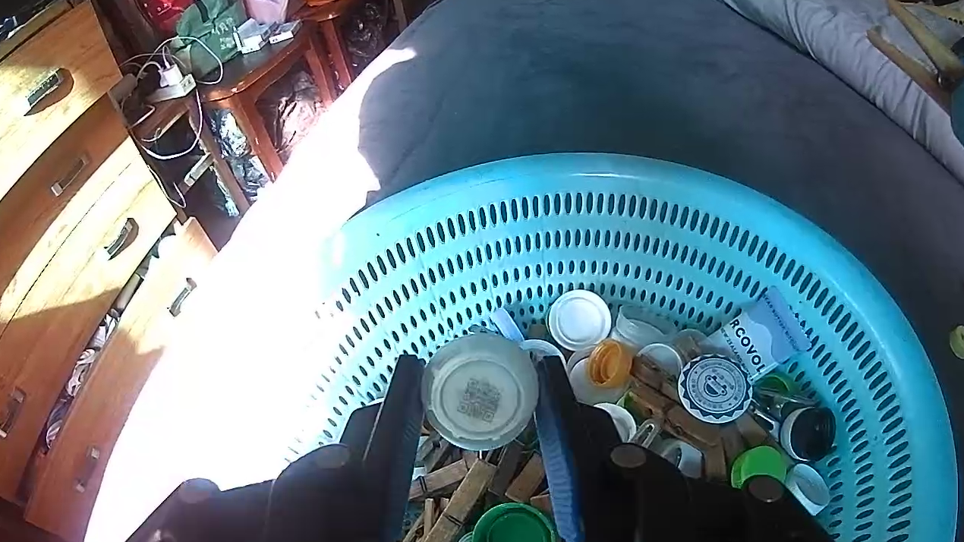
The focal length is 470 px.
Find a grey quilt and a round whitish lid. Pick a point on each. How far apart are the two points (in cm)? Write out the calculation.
Grey quilt: at (818, 7), depth ≈ 55.8 cm
Round whitish lid: at (480, 392), depth ≈ 10.9 cm
Gap across the image ≈ 73.0 cm
Depth gap = 55.8 − 10.9 = 44.9 cm
Straight-line distance = √(gap across the image² + depth gap²) = √(73.0² + 44.9²) = 85.7 cm
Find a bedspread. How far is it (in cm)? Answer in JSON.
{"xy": [628, 68], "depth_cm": 58.3}
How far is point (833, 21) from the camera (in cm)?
53.3
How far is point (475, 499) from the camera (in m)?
0.202
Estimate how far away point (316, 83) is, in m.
1.293
